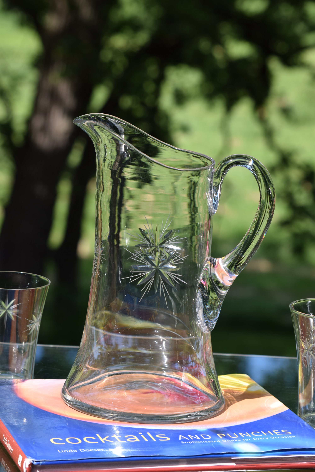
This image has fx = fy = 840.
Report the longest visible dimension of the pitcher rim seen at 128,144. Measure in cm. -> ~11.4 centimeters
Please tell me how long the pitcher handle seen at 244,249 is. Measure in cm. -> ~14.1 centimeters
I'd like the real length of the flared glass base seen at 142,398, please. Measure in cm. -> ~12.6 centimeters
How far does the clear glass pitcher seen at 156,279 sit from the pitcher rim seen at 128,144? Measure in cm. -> ~10.8 centimeters
